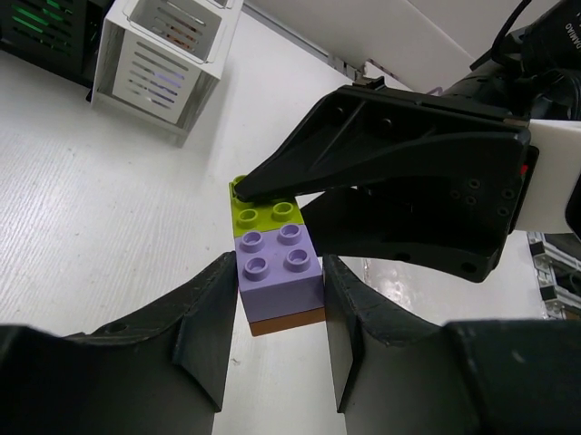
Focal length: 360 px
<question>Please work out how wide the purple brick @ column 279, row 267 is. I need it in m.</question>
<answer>Maybe 0.031 meters.</answer>
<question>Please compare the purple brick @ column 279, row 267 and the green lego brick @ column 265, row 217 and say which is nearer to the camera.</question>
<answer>Going with the purple brick.</answer>
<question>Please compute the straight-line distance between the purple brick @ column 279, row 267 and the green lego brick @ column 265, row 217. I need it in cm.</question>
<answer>About 3.3 centimeters, straight-line.</answer>
